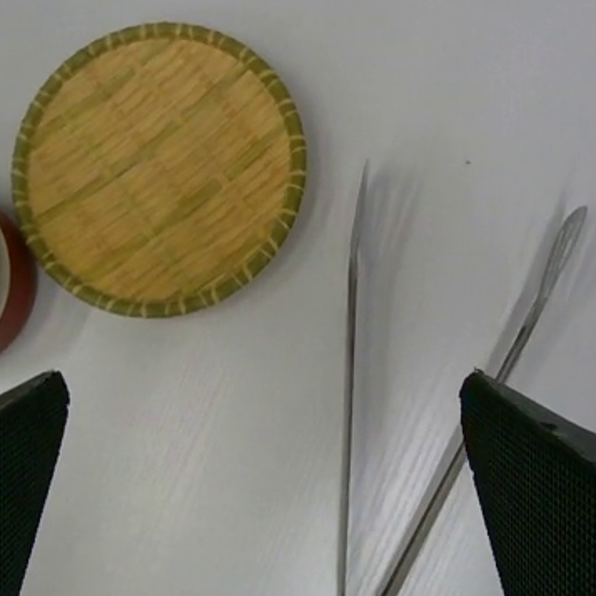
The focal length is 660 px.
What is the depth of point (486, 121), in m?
0.39
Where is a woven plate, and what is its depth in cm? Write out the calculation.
Pixel: (159, 162)
Opposite edges: (159, 24), (159, 316)
Size in the image = 316 − 24 = 292 px
True size ≈ 17.7 cm
Distance = focal length × true size / size in the image = 660 × 17.7 / 292 = 40.0 cm
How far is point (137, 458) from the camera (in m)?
0.39
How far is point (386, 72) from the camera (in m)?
0.40
